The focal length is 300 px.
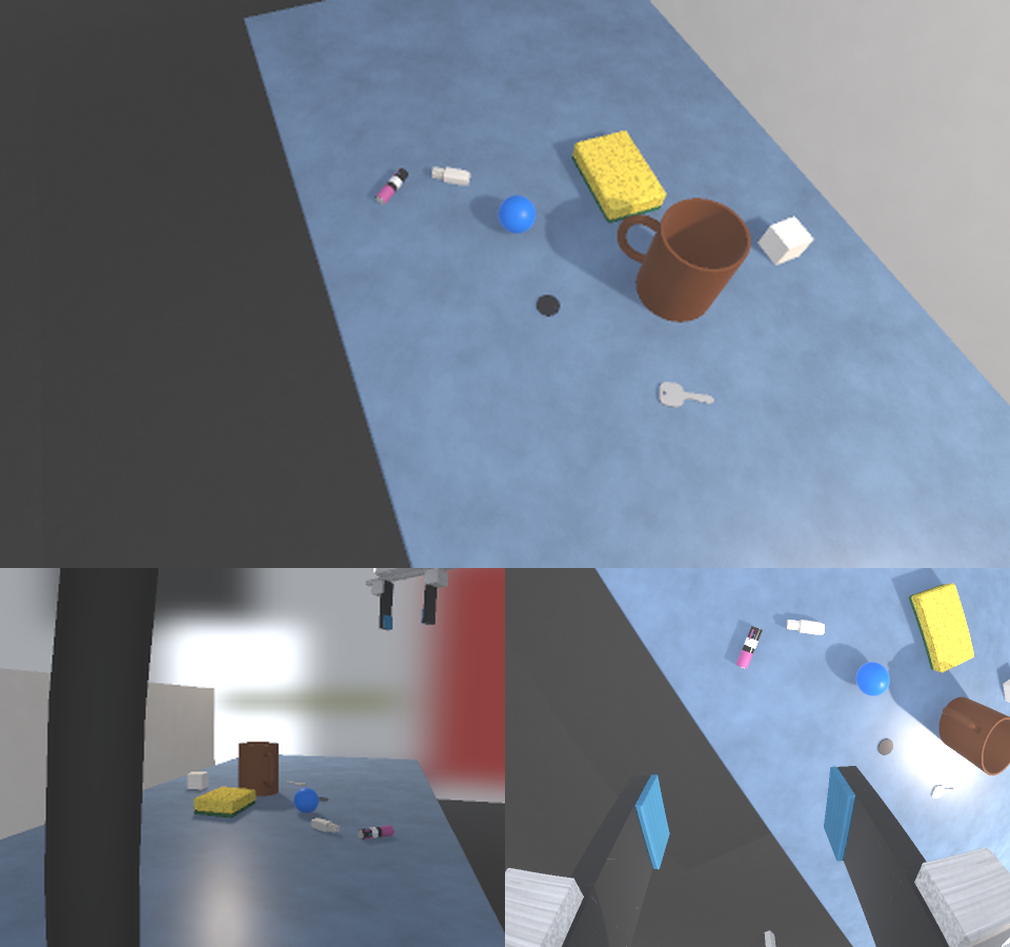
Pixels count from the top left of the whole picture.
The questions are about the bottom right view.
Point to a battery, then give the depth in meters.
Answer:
(749, 647), 0.322 meters

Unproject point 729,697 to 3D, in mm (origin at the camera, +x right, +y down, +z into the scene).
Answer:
(-34, -75, 359)

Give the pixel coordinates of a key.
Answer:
[940, 790]

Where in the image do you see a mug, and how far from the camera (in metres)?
[977, 737], 0.312 metres

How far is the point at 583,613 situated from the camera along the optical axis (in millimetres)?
1033

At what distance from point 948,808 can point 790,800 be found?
1.020ft

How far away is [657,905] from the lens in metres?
1.787

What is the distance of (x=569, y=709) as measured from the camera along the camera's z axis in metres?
1.204

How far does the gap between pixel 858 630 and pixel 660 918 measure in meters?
2.180

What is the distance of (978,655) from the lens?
352 mm

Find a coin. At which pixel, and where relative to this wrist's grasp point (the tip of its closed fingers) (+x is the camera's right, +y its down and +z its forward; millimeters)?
(885, 747), offset (189, -28, 313)

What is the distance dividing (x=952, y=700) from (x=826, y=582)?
0.846 feet

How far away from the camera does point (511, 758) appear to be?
1.272m

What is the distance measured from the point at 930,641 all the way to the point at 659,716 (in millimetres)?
1153

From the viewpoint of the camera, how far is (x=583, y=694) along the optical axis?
1.183 metres

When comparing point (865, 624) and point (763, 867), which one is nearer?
point (865, 624)

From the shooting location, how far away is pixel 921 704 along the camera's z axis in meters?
0.379

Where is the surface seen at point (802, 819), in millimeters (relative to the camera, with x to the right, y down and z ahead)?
(69, 94, 443)

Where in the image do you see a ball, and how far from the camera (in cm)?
(872, 679), 32.0 cm

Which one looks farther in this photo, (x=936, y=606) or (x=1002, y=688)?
(x=1002, y=688)

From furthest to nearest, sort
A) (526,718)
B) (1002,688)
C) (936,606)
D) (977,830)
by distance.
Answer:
1. (526,718)
2. (977,830)
3. (1002,688)
4. (936,606)

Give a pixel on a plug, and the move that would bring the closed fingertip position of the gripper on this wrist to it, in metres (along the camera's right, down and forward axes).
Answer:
[806,626], offset (0.061, -0.165, 0.228)

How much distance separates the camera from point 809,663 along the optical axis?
0.348m
